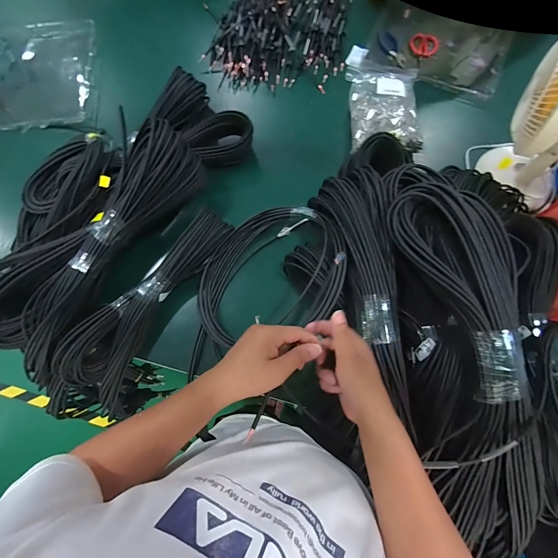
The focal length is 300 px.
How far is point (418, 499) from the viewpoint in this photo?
0.317 meters

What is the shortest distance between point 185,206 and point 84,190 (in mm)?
206

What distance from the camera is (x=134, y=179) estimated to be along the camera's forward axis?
0.609m

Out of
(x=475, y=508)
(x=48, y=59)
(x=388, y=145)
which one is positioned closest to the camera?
(x=475, y=508)

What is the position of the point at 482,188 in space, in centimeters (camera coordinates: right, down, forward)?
(40.7, -18.1, 59.8)

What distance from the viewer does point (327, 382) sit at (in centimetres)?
39.3

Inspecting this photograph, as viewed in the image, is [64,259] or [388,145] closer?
[64,259]

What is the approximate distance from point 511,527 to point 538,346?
0.313 m

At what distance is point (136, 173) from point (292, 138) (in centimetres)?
41.3

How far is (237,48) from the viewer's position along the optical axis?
80.7 cm

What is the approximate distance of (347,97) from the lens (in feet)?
2.591

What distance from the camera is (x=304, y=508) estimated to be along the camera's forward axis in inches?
11.15

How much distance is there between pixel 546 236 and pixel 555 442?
14.89 inches

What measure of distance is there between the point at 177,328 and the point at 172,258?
0.159 metres

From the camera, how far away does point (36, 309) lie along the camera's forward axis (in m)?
0.555

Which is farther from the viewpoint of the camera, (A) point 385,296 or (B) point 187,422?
(A) point 385,296

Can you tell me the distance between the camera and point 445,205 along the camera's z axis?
0.459 m

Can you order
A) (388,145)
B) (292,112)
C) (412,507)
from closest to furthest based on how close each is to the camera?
(412,507) < (388,145) < (292,112)

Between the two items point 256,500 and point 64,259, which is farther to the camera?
point 64,259

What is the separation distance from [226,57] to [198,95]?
170 millimetres

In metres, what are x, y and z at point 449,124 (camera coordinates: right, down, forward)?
(0.476, -0.431, 0.834)

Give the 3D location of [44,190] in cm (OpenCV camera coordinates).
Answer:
(-54.1, -20.5, 68.9)

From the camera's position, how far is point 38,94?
0.935 m
